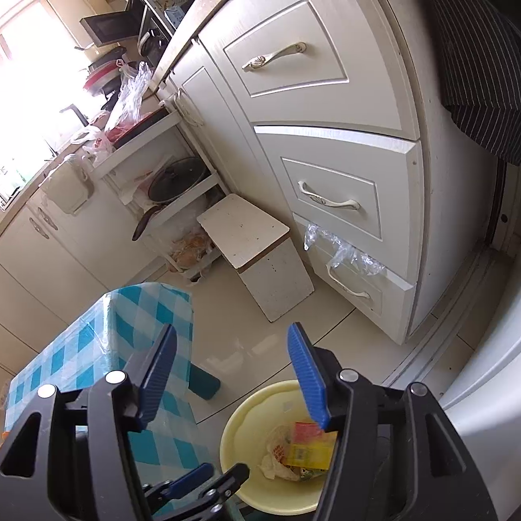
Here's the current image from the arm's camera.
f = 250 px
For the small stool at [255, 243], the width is 16.3 cm.
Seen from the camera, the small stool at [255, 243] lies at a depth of 62.0 cm.
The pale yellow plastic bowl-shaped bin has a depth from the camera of 37.0 cm.
